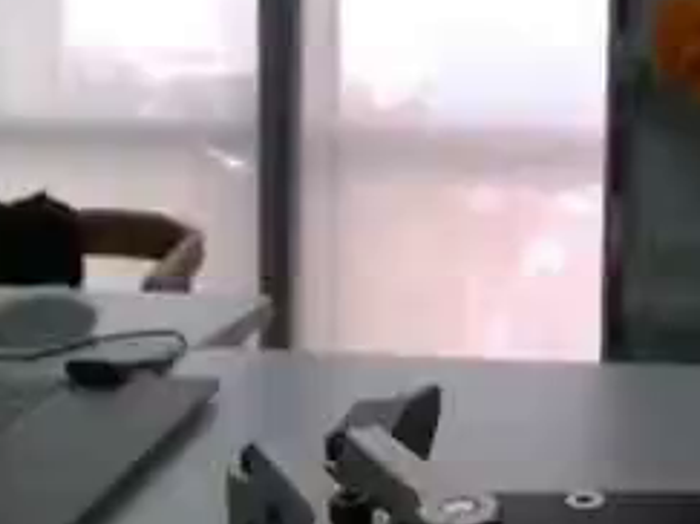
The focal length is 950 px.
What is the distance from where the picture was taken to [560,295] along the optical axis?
6.042 ft

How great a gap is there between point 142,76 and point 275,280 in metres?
0.503

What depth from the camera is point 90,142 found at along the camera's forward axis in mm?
2130

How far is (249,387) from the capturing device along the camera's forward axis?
2.422 ft

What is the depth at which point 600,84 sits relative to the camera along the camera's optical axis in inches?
68.33

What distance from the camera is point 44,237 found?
189.4 cm

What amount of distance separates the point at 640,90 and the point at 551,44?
0.919ft

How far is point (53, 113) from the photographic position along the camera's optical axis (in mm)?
2142

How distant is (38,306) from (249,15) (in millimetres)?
1192

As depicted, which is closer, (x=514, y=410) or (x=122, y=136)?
(x=514, y=410)

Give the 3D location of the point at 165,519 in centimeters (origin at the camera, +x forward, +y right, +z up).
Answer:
(52.3, -8.7, -12.7)

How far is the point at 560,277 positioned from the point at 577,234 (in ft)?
0.305

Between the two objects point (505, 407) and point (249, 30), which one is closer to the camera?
point (505, 407)

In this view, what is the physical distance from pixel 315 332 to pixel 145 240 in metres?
0.376

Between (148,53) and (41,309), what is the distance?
1.245 m

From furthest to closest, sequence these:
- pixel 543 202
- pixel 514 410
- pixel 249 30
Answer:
pixel 249 30
pixel 543 202
pixel 514 410

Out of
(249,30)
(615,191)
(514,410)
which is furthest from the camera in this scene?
(249,30)

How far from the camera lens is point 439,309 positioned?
1932mm

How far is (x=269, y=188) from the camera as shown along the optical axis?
1994mm

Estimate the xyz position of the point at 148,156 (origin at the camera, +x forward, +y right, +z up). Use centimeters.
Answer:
(209.9, -40.0, 22.2)

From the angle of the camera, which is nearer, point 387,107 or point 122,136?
point 387,107

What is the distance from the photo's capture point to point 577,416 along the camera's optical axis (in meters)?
0.635

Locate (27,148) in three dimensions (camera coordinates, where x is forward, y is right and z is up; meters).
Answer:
(2.171, -0.650, 0.245)
